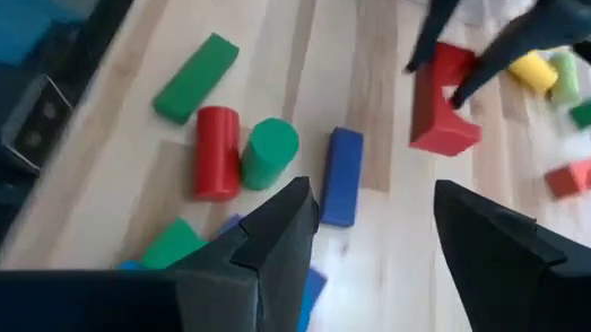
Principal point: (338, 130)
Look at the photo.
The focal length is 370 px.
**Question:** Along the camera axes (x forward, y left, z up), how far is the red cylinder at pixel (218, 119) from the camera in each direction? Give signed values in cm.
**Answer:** 24.5, 8.4, 0.7

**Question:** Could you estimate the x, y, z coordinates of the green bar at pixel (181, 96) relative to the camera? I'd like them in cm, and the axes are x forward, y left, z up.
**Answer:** 25.6, 11.4, 2.3

